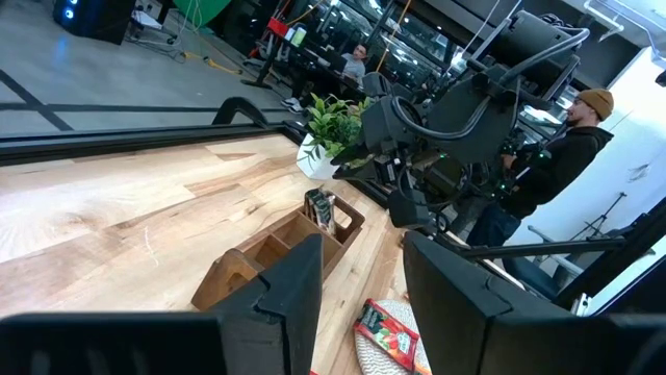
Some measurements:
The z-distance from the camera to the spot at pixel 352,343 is 34.5 centimeters.
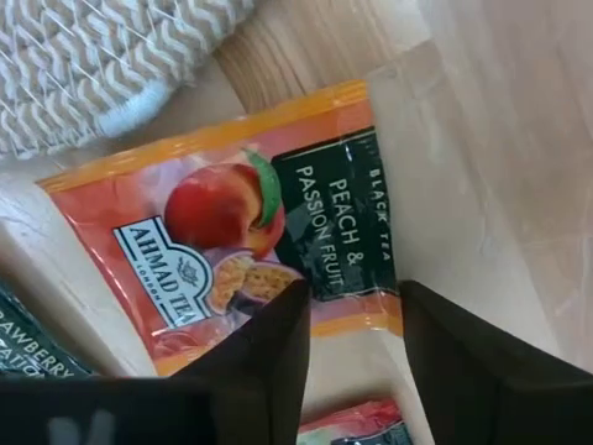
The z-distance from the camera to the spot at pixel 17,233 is 11.0 centimeters.
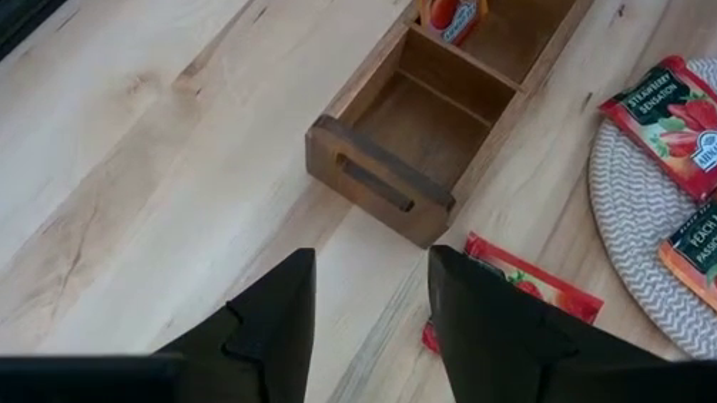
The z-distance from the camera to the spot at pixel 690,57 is 30.3 centimeters.
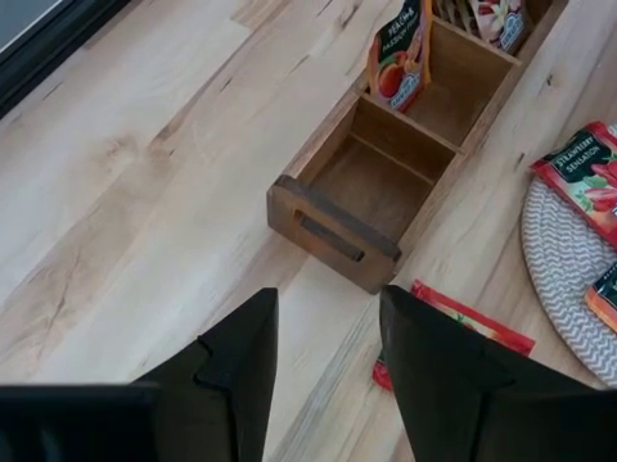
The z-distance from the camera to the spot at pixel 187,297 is 24.1 centimeters.
